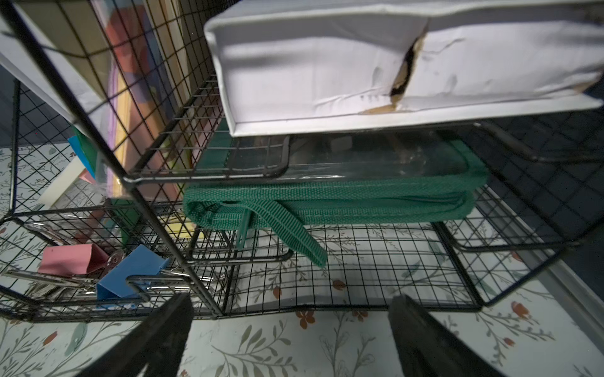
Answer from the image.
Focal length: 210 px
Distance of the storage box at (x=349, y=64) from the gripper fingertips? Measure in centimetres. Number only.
9.9
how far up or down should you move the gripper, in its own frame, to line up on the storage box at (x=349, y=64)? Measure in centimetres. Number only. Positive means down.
-9.0
